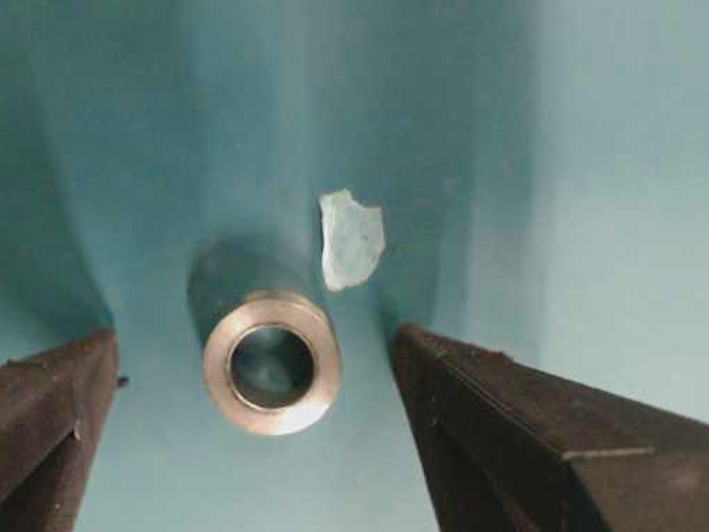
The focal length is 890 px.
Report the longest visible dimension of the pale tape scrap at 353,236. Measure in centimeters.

Approximately 2 cm.

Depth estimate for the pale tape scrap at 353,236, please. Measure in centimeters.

That's 17 cm.

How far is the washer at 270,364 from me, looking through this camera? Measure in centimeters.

18 cm.

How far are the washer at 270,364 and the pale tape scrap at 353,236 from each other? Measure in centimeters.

That's roughly 3 cm.

